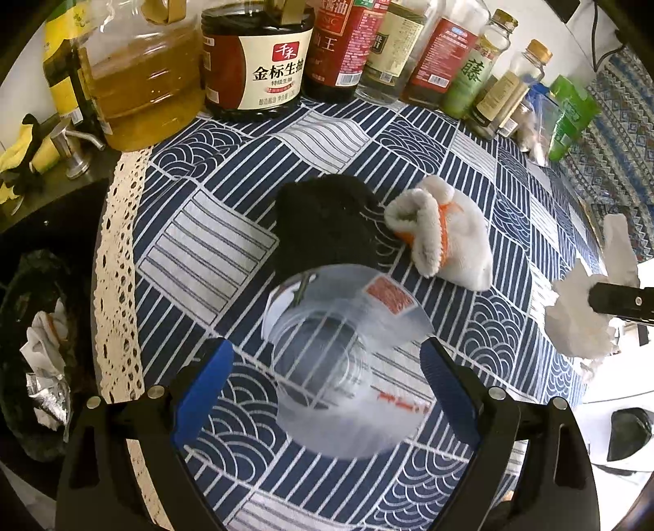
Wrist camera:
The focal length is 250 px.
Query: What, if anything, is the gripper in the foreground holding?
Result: Nothing
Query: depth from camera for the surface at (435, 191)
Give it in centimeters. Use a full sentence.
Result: In camera coordinates, the surface at (435, 191) has a depth of 15.4 cm.
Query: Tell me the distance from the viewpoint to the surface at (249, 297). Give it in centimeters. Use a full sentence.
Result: Looking through the camera, the surface at (249, 297) is about 14.8 cm away.
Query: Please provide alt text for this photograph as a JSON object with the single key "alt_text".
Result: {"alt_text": "A patterned tablecloth with lace trim holds a clear plastic item, a dark bundled cloth and a white one, with a row of bottles behind them."}
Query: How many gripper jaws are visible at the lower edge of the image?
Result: Two jaws
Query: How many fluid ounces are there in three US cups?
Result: Three US cups contain 24 US fluid ounces.
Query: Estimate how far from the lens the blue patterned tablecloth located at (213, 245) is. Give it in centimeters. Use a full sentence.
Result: In this image, the depth of the blue patterned tablecloth located at (213, 245) is roughly 15.4 cm.
